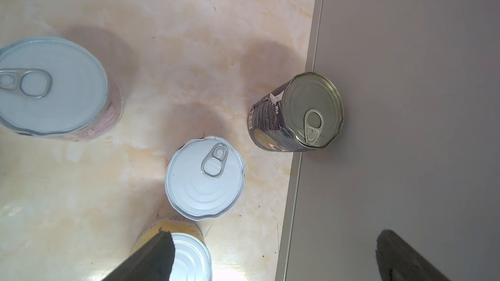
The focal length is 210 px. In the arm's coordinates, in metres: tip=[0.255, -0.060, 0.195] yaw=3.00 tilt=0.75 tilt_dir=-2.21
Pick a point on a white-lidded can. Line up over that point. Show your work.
White-lidded can: pixel (205, 177)
Going straight down, the gripper lands at: (218, 201)
Gap right in the image ≈ -0.012 m
Gap up in the image ≈ 0.021 m
Image right, in the arm's axes = (cos(yaw), sin(yaw)) = (cos(3.00), sin(3.00)) = (-0.990, 0.141)
Image up, in the arm's axes = (-sin(yaw), cos(yaw)) = (-0.141, -0.990)
Move = gap right * image right + gap up * image up = -0.012 * (-0.990, 0.141) + 0.021 * (-0.141, -0.990) = (0.009, -0.022) m
Goal = tip + move = (0.255, -0.060) + (0.009, -0.022) = (0.264, -0.082) m
Length of the move = sqrt(0.009^2 + (-0.022)^2) = 0.024 m
Lined up to begin with (within 0.02 m)? 0.024 >= 0.02, so no
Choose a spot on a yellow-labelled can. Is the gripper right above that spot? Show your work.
Yellow-labelled can: pixel (191, 272)
Going straight down, the gripper lands at: (218, 201)
Gap right in the image ≈ -0.020 m
Gap up in the image ≈ -0.055 m
Image right, in the arm's axes = (cos(yaw), sin(yaw)) = (cos(3.00), sin(3.00)) = (-0.990, 0.141)
Image up, in the arm's axes = (-sin(yaw), cos(yaw)) = (-0.141, -0.990)
Move = gap right * image right + gap up * image up = -0.020 * (-0.990, 0.141) + (-0.055) * (-0.141, -0.990) = (0.028, 0.052) m
Goal = tip + move = (0.255, -0.060) + (0.028, 0.052) = (0.283, -0.008) m
Length of the move = sqrt(0.028^2 + 0.052^2) = 0.059 m
Lined up (within 0.02 m)? 0.059 >= 0.02, so no
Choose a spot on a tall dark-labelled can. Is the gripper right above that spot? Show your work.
Tall dark-labelled can: pixel (294, 113)
Going straight down, the gripper lands at: (218, 201)
Gap right in the image ≈ 0.064 m
Gap up in the image ≈ 0.079 m
Image right, in the arm's axes = (cos(yaw), sin(yaw)) = (cos(3.00), sin(3.00)) = (-0.990, 0.141)
Image up, in the arm's axes = (-sin(yaw), cos(yaw)) = (-0.141, -0.990)
Move = gap right * image right + gap up * image up = 0.064 * (-0.990, 0.141) + 0.079 * (-0.141, -0.990) = (-0.074, -0.069) m
Goal = tip + move = (0.255, -0.060) + (-0.074, -0.069) = (0.181, -0.129) m
Length of the move = sqrt((-0.074)^2 + (-0.069)^2) = 0.101 m
Lined up (within 0.02 m)? 0.101 >= 0.02, so no
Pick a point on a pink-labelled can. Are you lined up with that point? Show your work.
Pink-labelled can: pixel (49, 86)
Going straight down, the gripper lands at: (218, 201)
Gap right in the image ≈ -0.132 m
Gap up in the image ≈ 0.089 m
Image right, in the arm's axes = (cos(yaw), sin(yaw)) = (cos(3.00), sin(3.00)) = (-0.990, 0.141)
Image up, in the arm's axes = (-sin(yaw), cos(yaw)) = (-0.141, -0.990)
Move = gap right * image right + gap up * image up = -0.132 * (-0.990, 0.141) + 0.089 * (-0.141, -0.990) = (0.118, -0.107) m
Goal = tip + move = (0.255, -0.060) + (0.118, -0.107) = (0.373, -0.167) m
Length of the move = sqrt(0.118^2 + (-0.107)^2) = 0.159 m
Lined up (within 0.02 m)? 0.159 >= 0.02, so no
